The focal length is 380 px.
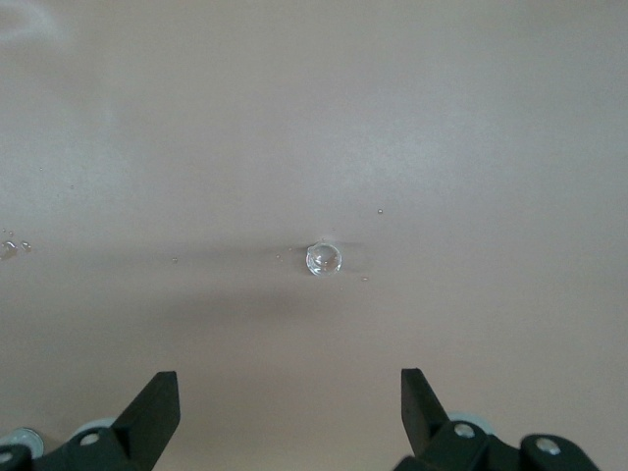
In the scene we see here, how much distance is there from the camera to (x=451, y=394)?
25.21 inches

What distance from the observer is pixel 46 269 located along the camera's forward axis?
638 millimetres

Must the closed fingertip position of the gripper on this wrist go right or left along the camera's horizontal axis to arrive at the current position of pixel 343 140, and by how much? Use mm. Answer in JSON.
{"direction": "right", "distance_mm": 55}

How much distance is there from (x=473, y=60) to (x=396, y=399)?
56.4cm

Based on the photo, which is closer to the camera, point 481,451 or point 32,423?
point 481,451

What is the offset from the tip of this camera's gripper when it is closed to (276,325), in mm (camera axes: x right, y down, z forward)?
(-56, 88, 471)

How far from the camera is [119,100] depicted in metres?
0.601

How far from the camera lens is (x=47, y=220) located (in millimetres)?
628

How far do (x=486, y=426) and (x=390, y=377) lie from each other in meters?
0.184

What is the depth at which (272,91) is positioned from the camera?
23.33 inches

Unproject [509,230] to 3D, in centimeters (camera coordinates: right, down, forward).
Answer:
(31.2, -1.1, 60.8)

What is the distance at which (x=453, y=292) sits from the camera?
2.038 feet

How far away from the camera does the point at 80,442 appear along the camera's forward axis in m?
0.105

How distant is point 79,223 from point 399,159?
21.07 inches

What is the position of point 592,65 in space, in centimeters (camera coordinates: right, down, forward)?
(42.6, -26.5, 58.1)

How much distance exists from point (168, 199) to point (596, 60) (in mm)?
706

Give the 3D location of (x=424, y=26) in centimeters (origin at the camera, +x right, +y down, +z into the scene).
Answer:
(16.6, -32.4, 57.8)

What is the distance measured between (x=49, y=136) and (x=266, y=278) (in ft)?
1.382

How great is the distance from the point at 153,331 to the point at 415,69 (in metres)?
0.605

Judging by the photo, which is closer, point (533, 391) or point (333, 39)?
point (333, 39)

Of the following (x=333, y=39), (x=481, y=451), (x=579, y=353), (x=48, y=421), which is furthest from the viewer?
(x=48, y=421)

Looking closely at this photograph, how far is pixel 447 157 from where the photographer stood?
1.963ft

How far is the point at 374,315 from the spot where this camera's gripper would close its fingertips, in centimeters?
48.2

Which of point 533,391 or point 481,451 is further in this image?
point 533,391

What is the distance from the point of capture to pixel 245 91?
594 millimetres

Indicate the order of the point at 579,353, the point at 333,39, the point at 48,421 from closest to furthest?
the point at 333,39, the point at 579,353, the point at 48,421

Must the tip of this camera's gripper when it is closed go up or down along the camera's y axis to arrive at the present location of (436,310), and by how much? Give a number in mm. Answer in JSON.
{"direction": "down", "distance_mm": 62}
